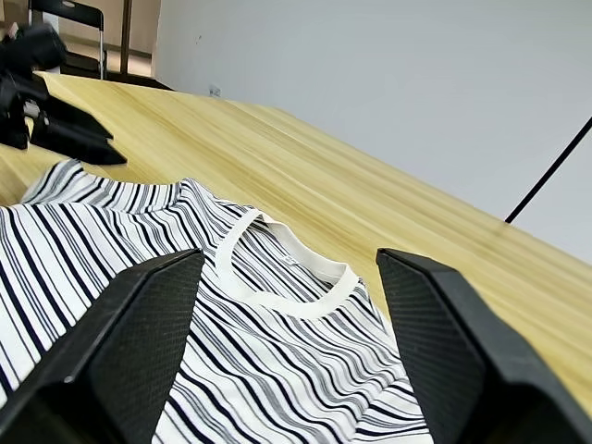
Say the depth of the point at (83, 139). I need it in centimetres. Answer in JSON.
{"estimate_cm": 26.2}
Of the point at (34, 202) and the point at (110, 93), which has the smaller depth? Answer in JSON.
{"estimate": "point at (34, 202)"}
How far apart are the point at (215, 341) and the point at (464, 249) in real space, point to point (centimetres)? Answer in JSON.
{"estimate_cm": 50.3}
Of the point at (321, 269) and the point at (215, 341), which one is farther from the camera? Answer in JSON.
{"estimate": "point at (321, 269)"}
